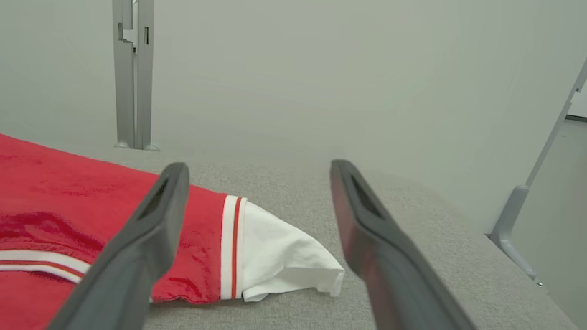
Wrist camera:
I need to know which of the surface at <430, 112> and the surface at <474, 265> is farther from the camera.
surface at <430, 112>

Distance of the surface at <430, 112> relative to the surface at <367, 59> (centimetres)? Digits only.
20.1

Range to the surface at <420, 181> (centimetres)? Digits only.
93.4

Which one is farther, camera-wise: the surface at <31, 324> or the surface at <367, 59>?
surface at <367, 59>

